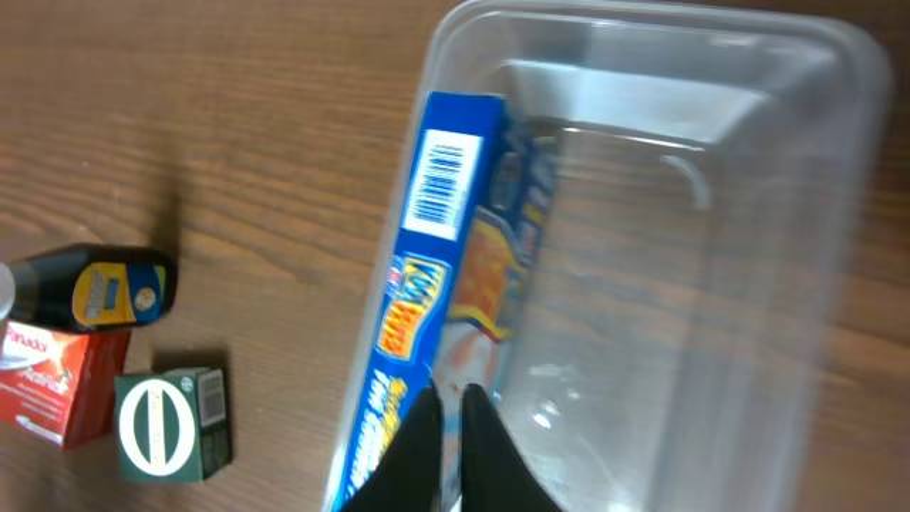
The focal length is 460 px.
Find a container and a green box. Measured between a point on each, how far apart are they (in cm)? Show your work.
Container: at (708, 107), depth: about 19.1 cm
Green box: at (172, 404), depth: about 27.0 cm
Gap across the image: about 31.1 cm
Depth gap = 27.0 - 19.1 = 7.9 cm
Total distance = sqrt(gap across the image^2 + depth gap^2) = sqrt(31.1^2 + 7.9^2) = 32.1 cm
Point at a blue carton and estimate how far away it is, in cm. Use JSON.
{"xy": [481, 184], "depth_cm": 14.3}
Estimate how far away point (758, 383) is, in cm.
21.2
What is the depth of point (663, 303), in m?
0.224
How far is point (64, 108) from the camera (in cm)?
34.0
